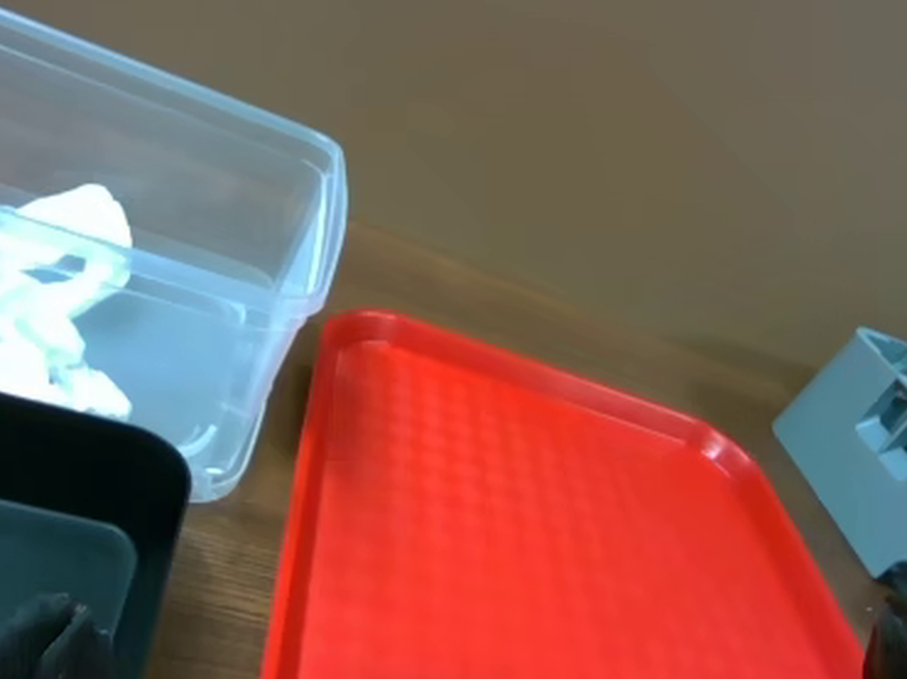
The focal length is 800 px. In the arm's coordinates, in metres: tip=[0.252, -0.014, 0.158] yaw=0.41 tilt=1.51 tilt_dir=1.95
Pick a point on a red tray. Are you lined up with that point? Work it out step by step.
Red tray: at (560, 623)
Going straight down, the gripper lands: below the picture
Offset right in the picture ≈ 0.114 m
Offset up in the picture ≈ 0.178 m
Picture right, in the arm's axes = (cos(yaw), sin(yaw)) = (cos(0.41), sin(0.41)) = (0.917, 0.399)
Picture up, in the arm's axes = (-sin(yaw), cos(yaw)) = (-0.399, 0.917)
Move = offset right × picture right + offset up × picture up = 0.114 × (0.917, 0.399) + 0.178 × (-0.399, 0.917) = (0.034, 0.209) m
Goal = tip + move = (0.252, -0.014) + (0.034, 0.209) = (0.286, 0.195) m
Length of the move = √(0.034² + 0.209²) = 0.212 m
Lined up (within 0.02 m)? 0.212 ≥ 0.02, so no
